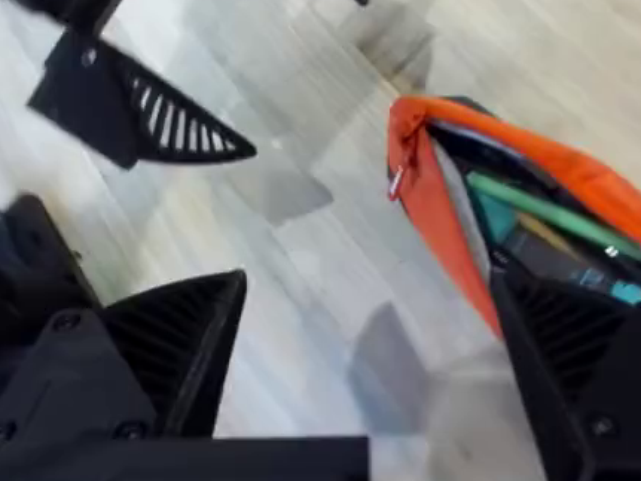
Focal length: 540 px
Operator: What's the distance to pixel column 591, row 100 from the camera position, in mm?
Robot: 342 mm
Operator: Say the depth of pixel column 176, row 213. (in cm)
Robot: 44.2 cm
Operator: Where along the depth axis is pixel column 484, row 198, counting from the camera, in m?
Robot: 0.322 m
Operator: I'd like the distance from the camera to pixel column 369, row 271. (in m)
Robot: 0.379 m
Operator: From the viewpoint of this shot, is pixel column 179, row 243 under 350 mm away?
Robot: no
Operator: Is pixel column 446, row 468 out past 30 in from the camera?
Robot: no
